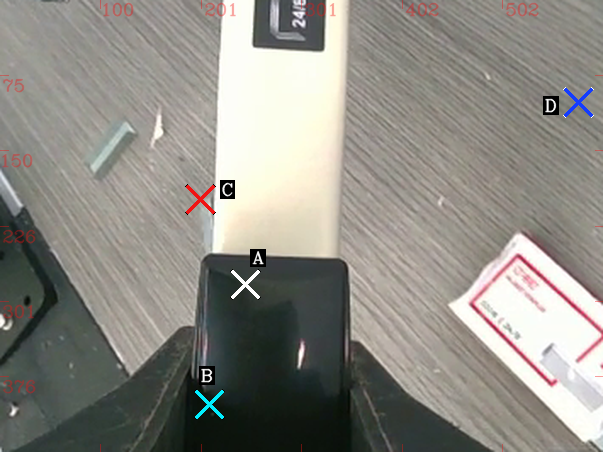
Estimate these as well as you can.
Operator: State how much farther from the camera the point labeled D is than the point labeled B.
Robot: roughly 14.9 centimeters
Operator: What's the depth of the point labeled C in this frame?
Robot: roughly 34.4 centimeters
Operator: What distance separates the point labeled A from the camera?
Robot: roughly 11.8 centimeters
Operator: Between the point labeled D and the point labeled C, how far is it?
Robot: roughly 18.2 centimeters
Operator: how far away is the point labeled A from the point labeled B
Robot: roughly 2.2 centimeters
